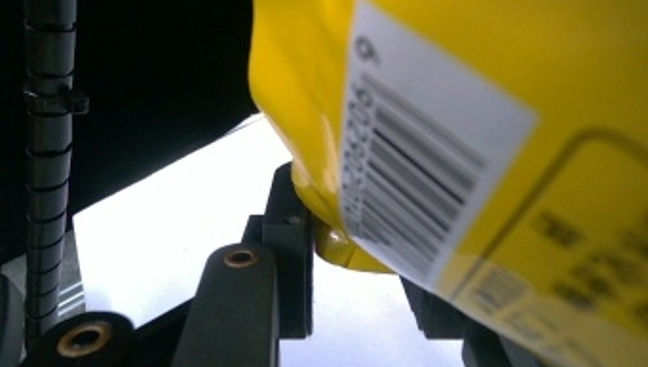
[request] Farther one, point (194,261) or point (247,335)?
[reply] point (194,261)
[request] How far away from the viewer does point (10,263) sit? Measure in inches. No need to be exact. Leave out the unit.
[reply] 45
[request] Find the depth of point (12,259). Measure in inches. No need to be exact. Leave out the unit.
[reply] 44
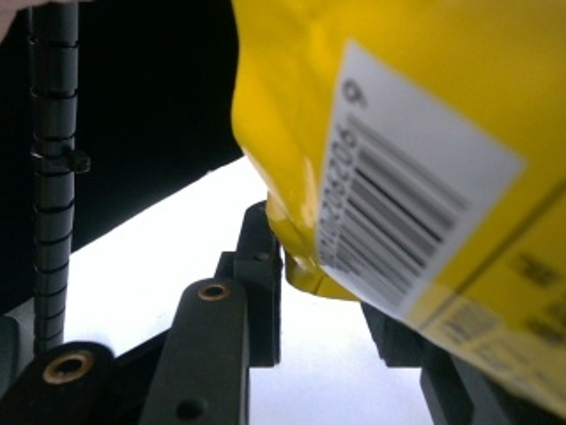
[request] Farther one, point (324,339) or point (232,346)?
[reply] point (324,339)
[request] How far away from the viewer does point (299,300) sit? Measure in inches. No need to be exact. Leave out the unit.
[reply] 10
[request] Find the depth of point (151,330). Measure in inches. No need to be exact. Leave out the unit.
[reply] 10
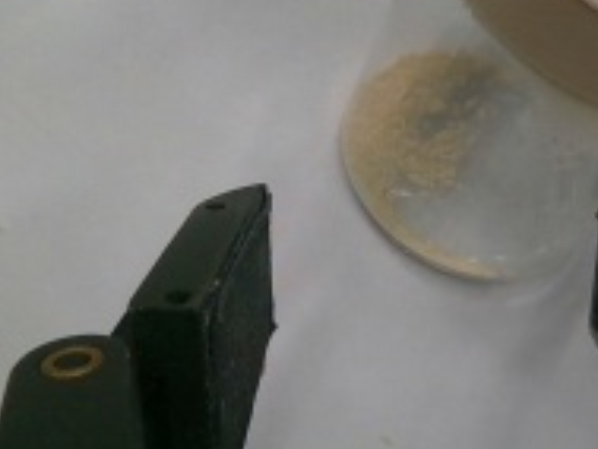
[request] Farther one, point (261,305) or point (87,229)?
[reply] point (87,229)
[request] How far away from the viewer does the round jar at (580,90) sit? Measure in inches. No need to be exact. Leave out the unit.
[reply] 5
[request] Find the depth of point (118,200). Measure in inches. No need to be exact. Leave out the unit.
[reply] 7
